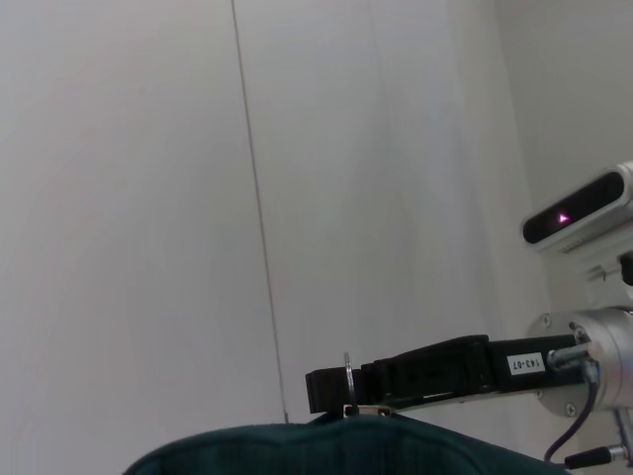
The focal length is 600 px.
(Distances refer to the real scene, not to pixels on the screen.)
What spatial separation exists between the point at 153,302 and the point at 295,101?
0.352 meters

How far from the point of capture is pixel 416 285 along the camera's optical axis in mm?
930

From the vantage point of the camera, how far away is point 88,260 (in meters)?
0.487

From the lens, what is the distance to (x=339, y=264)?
773 millimetres

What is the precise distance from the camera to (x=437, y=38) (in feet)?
3.992

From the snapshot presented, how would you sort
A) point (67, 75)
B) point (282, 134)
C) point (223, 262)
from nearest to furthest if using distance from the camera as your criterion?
point (67, 75)
point (223, 262)
point (282, 134)

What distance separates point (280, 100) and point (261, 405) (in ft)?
1.193

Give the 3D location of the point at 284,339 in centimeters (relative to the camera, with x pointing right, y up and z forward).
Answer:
(-2.8, -10.9, 65.8)

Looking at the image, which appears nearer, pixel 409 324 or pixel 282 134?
pixel 282 134

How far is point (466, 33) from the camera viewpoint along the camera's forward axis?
53.74 inches

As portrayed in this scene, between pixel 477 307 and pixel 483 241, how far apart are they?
153 millimetres

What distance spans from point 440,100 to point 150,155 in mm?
748

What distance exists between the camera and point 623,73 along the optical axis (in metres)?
1.440

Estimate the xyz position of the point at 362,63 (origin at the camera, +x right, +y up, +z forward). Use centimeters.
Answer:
(8.1, 27.2, 93.1)

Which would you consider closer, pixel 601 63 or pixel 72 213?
pixel 72 213

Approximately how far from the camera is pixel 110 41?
54.9 centimetres

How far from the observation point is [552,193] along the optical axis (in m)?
1.521

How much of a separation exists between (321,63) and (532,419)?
2.749ft

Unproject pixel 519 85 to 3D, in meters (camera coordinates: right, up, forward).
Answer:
(0.544, 0.402, 1.576)

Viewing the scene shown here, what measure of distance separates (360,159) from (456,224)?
31.8 centimetres

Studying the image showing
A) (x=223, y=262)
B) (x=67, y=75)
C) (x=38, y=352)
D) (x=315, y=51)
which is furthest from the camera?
(x=315, y=51)

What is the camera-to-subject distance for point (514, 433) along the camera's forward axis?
1.129m

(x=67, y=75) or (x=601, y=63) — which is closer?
(x=67, y=75)
